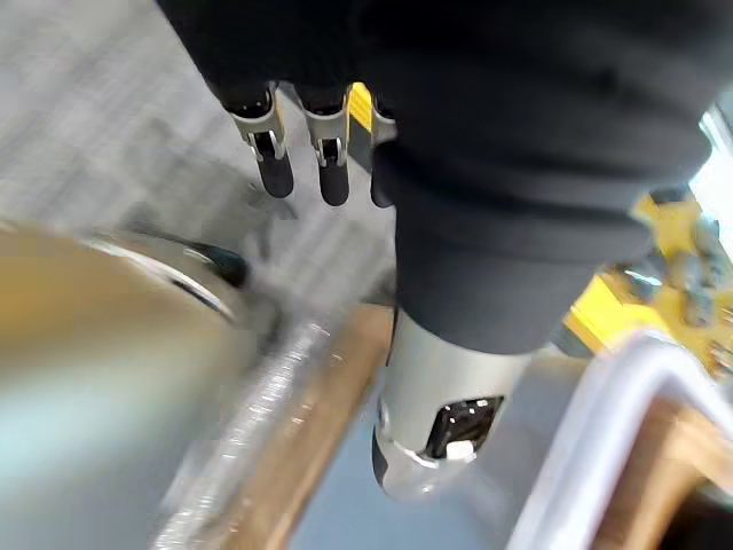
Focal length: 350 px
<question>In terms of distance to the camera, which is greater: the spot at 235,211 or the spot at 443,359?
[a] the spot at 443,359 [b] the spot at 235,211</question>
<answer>[b]</answer>
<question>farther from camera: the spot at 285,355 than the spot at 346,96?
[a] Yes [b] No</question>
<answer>[a]</answer>
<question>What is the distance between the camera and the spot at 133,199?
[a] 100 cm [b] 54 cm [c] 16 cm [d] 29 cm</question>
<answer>[b]</answer>
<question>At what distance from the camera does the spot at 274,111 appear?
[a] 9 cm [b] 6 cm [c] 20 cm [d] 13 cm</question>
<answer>[d]</answer>
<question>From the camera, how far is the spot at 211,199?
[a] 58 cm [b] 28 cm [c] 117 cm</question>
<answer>[a]</answer>
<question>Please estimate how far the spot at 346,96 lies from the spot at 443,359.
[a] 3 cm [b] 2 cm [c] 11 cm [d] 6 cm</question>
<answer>[c]</answer>
